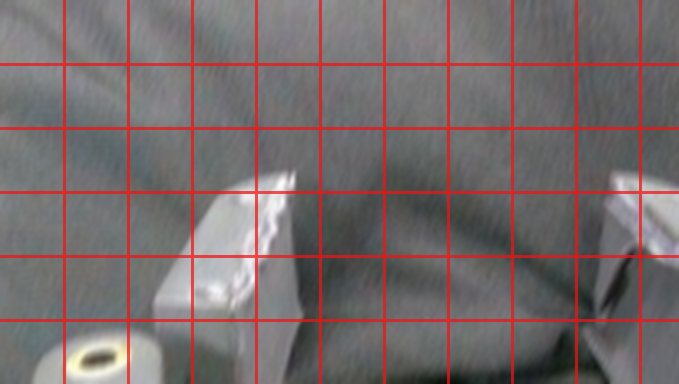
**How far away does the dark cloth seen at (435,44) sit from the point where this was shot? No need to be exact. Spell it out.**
Twelve centimetres

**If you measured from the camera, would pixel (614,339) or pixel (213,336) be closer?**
Pixel (213,336)

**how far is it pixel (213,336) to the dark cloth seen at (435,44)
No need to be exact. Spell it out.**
Seven centimetres

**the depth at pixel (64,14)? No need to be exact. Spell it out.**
Thirteen centimetres

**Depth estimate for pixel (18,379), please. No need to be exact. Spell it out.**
Ten centimetres

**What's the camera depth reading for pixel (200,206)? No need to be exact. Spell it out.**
Eleven centimetres

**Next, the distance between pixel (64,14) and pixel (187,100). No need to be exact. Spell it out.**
Four centimetres

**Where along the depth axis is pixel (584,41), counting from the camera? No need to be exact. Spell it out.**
Twelve centimetres

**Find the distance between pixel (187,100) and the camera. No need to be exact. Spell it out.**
Eleven centimetres

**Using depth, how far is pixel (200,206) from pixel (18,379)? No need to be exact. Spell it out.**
Three centimetres

